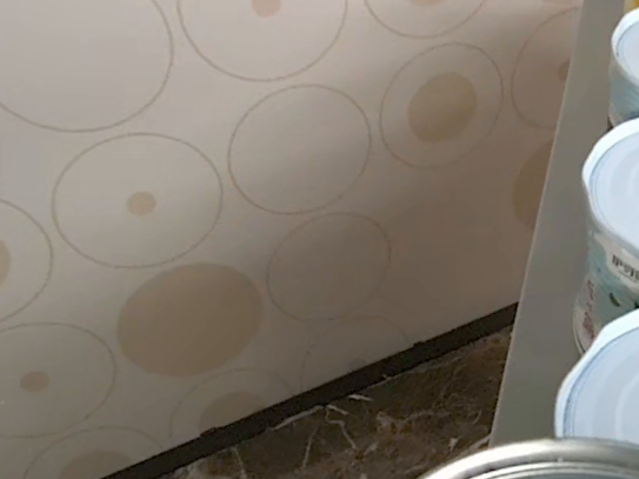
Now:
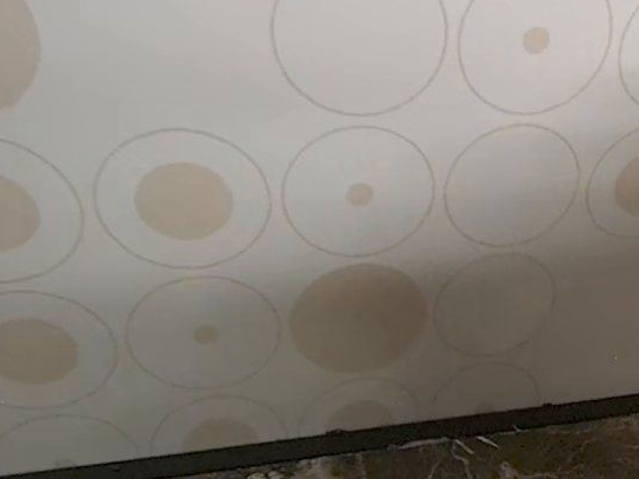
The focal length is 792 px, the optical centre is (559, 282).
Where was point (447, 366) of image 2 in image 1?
[302, 337]
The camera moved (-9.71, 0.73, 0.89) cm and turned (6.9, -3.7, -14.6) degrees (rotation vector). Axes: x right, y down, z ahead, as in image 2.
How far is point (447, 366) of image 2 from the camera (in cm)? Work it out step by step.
In image 1: (302, 337)
Lens distortion: small
Corrected for the turn = (302, 337) rotated by (-6.9, 3.7, 14.6) degrees = (337, 371)
Shift in x = 337 - 447 = -110 px
Pixels from centre = 337 - 559 = -222 px
Depth = (focal length * move right - pixels from centre * move ahead) / shift = (792 * (-9.71) - (-222) * 0.89) / (-110) = (-7690.32 - (-197.58)) / (-110) = -7492.74 / (-110) = 68.1 cm
